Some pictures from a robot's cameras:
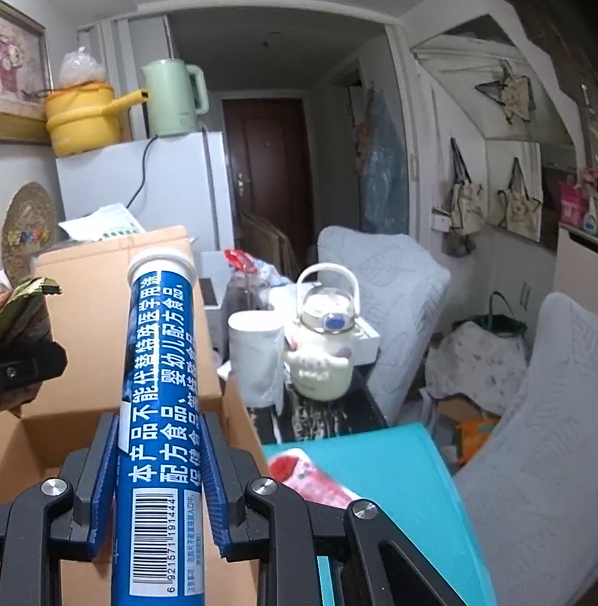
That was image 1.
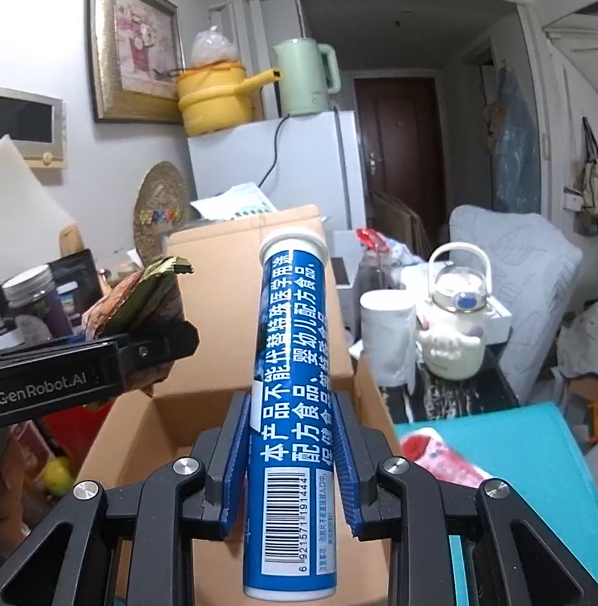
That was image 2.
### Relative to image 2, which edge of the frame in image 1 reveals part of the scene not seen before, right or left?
right

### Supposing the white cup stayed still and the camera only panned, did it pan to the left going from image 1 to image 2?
yes

